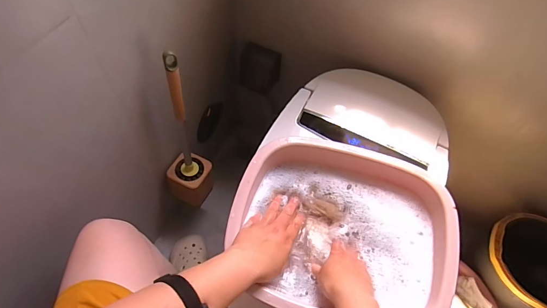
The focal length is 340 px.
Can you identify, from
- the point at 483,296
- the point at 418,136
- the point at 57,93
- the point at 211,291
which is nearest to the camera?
the point at 211,291

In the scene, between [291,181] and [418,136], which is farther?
[418,136]

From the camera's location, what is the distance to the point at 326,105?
765 millimetres

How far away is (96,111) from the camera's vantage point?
0.61 metres

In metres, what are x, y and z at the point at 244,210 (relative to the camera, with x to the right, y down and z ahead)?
(-0.048, 0.093, 0.555)

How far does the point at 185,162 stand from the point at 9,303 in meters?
0.46

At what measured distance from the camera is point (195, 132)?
1004mm

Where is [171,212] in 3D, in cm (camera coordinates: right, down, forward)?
(-31.6, 18.2, 103.7)

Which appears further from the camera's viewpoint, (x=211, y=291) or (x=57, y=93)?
(x=57, y=93)

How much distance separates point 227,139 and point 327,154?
55.8 cm

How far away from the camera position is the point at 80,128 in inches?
23.32

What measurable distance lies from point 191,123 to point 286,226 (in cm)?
50.1

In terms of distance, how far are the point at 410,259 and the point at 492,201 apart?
2.464 ft

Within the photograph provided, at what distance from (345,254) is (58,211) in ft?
1.71

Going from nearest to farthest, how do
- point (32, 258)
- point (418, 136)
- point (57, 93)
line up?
1. point (57, 93)
2. point (32, 258)
3. point (418, 136)

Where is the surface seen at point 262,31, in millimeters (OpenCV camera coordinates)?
(-30, -346, 952)

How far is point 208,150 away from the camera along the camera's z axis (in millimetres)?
1122

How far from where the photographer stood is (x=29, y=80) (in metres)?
0.47

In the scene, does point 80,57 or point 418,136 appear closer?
point 80,57

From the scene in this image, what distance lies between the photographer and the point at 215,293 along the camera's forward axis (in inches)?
15.74

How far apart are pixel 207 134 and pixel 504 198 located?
983 mm

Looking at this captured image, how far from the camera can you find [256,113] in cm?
105.6

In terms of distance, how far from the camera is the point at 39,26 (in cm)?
44.5
